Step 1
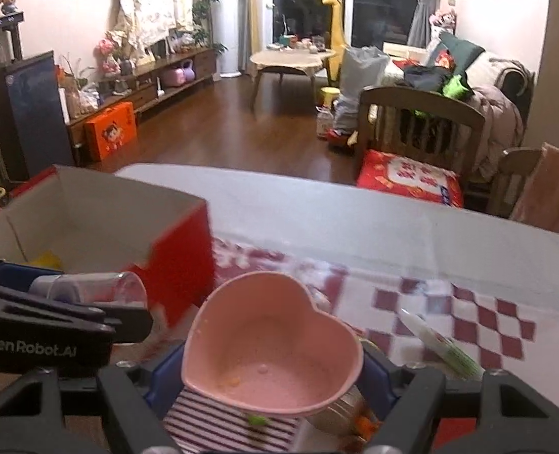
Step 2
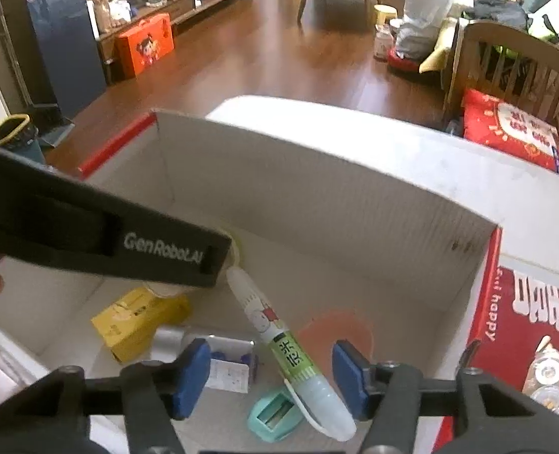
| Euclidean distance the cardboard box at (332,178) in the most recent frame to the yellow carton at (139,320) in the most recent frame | 168 millimeters. |
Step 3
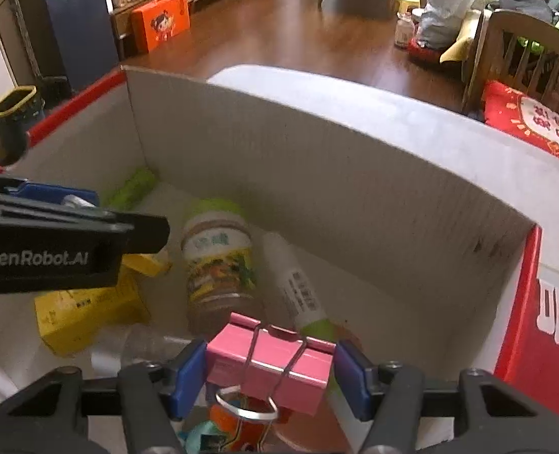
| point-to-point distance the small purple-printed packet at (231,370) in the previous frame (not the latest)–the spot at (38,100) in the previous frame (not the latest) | 2178 millimeters. |
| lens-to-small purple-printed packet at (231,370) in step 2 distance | 222 millimeters. |
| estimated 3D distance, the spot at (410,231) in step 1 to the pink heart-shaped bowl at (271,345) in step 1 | 433 millimeters. |
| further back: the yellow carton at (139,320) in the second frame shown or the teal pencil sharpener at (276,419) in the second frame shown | The yellow carton. |
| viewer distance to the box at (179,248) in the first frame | 360 millimeters. |
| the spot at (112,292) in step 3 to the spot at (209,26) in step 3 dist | 2722 millimeters. |
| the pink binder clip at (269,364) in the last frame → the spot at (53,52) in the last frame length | 2136 millimeters. |
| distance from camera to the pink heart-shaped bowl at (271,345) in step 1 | 149 millimeters. |
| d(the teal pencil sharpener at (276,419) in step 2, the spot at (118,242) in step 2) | 179 millimeters. |
